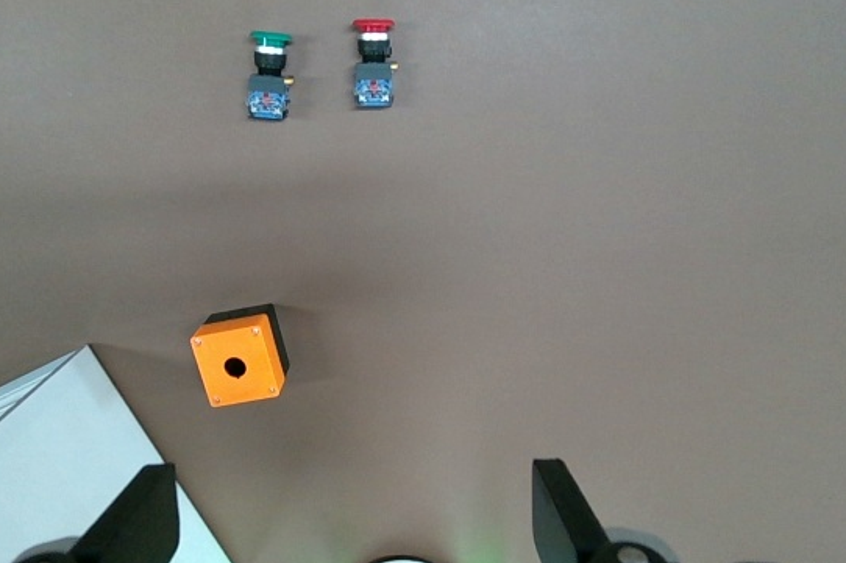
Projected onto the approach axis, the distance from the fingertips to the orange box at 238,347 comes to 16in.
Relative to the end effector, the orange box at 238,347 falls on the left.
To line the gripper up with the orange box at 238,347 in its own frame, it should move 5in left and 3in down.
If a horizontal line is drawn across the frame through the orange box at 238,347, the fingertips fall below it.
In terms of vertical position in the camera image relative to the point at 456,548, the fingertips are further up.
